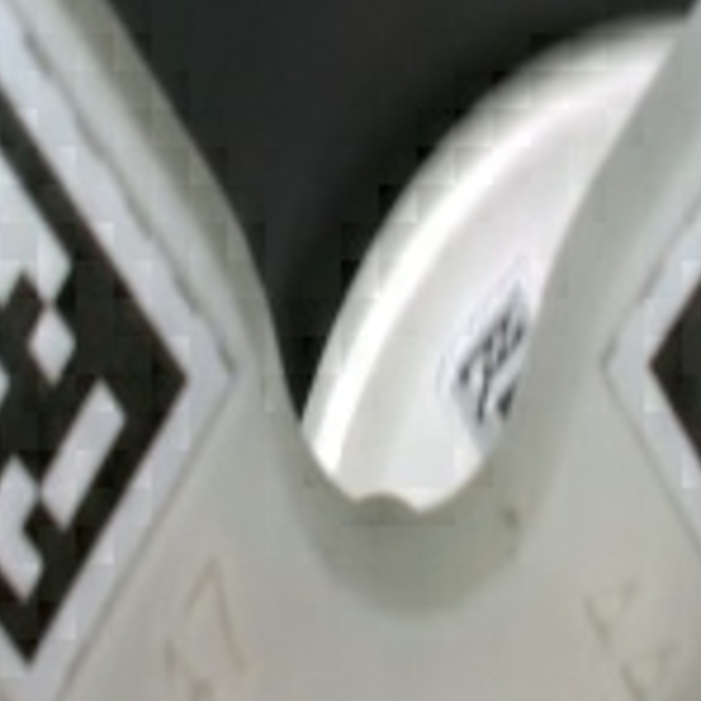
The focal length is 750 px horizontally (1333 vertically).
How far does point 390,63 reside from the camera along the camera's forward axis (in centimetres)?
17.8

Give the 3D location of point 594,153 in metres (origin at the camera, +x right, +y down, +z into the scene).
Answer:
(0.059, -0.027, 0.183)

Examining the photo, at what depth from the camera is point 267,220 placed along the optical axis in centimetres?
18.0

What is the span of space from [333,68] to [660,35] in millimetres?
77

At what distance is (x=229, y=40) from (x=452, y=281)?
62mm

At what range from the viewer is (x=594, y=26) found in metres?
0.18

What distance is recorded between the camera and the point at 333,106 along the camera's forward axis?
178mm

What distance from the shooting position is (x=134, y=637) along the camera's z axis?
62mm

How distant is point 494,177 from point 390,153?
25mm

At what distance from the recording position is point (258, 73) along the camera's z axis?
17.5cm

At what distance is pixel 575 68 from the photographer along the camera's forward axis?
176 mm

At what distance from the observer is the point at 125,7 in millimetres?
169

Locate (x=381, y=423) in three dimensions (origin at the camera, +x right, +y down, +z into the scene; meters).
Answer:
(0.008, 0.010, 0.189)

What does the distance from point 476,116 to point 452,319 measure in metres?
0.03

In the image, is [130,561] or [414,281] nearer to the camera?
[130,561]

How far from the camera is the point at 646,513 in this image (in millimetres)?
63

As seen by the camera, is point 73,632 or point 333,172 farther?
point 333,172

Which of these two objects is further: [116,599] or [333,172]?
[333,172]

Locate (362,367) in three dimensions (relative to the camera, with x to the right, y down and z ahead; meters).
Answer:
(0.003, 0.002, 0.179)

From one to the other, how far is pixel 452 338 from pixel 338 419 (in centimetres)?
3.2

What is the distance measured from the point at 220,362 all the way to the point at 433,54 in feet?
0.43
